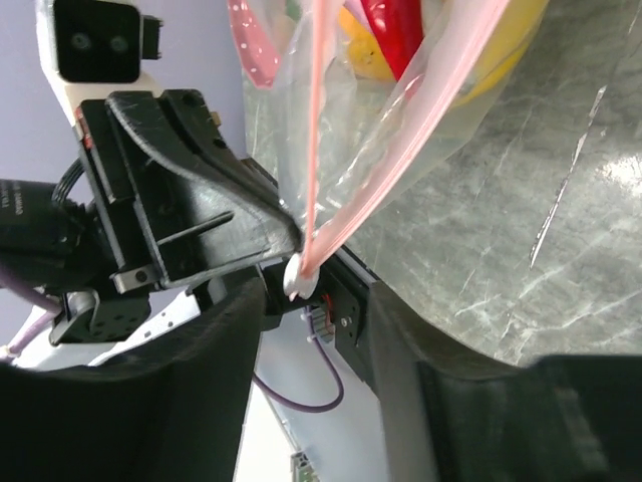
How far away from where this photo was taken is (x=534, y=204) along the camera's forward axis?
0.759 feet

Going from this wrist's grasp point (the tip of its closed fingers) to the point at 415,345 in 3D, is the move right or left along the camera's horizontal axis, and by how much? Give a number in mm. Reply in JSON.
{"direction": "right", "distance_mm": 24}

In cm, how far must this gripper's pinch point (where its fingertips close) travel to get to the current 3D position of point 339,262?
30.5

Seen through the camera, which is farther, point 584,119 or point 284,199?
point 584,119

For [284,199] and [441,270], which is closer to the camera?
[284,199]

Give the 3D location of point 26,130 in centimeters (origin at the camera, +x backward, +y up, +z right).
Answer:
(-51.2, 14.4, -39.8)

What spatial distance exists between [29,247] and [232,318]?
0.195m

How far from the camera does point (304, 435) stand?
2.528 ft

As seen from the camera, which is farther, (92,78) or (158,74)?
(158,74)

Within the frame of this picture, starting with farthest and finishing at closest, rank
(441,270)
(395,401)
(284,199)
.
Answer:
(441,270)
(284,199)
(395,401)

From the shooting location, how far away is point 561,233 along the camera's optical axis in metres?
0.221

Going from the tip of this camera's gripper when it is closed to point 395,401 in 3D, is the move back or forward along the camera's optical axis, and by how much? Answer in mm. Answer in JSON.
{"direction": "back", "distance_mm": 59}

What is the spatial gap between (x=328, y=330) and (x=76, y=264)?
33.2 centimetres

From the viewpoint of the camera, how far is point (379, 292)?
0.126 meters

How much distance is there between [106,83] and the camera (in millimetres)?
200

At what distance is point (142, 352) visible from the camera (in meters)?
0.079

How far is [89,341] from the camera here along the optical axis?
0.313 m

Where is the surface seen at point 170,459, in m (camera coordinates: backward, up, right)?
(-0.069, -0.039, -0.028)

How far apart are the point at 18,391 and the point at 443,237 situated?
29.1 centimetres

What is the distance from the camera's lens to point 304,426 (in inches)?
29.67

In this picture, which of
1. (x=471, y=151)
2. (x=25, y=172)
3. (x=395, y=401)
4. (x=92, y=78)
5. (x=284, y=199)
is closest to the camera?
(x=395, y=401)

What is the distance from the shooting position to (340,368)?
52.4cm

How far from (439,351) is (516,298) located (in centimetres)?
20.6

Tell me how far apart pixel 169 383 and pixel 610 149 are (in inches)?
8.52

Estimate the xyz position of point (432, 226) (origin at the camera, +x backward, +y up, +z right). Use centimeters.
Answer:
(-31.2, 1.0, 8.3)

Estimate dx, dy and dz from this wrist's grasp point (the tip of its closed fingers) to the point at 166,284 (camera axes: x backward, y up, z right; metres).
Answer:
(-0.041, -0.004, -0.074)

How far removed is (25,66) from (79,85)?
40.9 cm
